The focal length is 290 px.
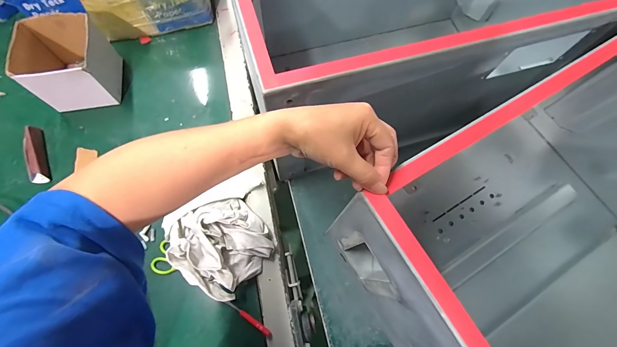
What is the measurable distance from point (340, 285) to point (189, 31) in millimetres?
668

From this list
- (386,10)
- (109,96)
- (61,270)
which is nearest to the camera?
(61,270)

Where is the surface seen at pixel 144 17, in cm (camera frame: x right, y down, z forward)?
(-36.0, -34.4, 64.5)

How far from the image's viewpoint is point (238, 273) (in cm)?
50.4

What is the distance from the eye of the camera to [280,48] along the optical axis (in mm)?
690

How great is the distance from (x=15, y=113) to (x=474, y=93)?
35.74 inches

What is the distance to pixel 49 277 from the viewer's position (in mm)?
188

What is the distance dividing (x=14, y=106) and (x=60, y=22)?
0.216 m

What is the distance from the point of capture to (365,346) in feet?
1.660

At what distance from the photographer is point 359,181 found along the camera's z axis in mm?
248

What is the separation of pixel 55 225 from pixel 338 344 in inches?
17.81

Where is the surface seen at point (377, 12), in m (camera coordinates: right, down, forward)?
(0.155, -0.363, 0.661)

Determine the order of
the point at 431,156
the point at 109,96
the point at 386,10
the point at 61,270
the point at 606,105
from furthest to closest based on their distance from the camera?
the point at 386,10
the point at 109,96
the point at 606,105
the point at 431,156
the point at 61,270

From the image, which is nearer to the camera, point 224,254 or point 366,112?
point 366,112

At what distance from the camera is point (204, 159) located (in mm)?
236

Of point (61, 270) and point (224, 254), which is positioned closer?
point (61, 270)

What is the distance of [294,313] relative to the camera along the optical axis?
0.503 meters

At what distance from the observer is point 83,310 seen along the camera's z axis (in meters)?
0.191

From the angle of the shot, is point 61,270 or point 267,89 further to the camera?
point 267,89

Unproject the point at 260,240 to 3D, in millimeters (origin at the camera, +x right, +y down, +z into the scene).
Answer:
(-83, 116, 508)

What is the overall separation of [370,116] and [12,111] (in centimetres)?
79.4

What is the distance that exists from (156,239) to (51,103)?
36.0 centimetres

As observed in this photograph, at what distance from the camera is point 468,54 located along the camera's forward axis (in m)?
0.359
